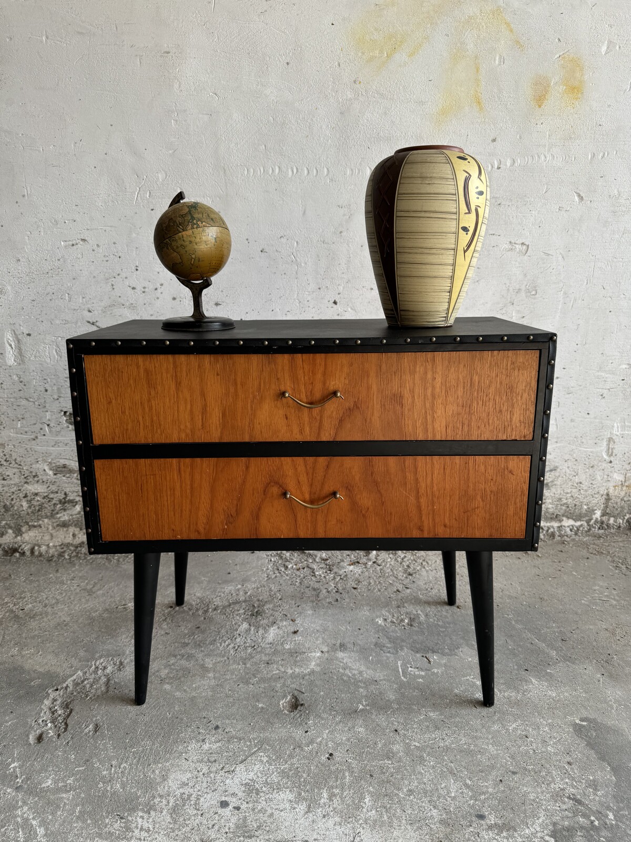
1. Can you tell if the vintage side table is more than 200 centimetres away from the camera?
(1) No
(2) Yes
(1) No
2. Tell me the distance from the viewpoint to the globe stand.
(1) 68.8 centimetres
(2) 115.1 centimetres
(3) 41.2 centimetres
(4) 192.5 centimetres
(2) 115.1 centimetres
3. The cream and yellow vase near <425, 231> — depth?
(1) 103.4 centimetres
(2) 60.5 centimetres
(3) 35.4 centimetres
(1) 103.4 centimetres
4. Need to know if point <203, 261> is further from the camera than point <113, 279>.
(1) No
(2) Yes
(1) No
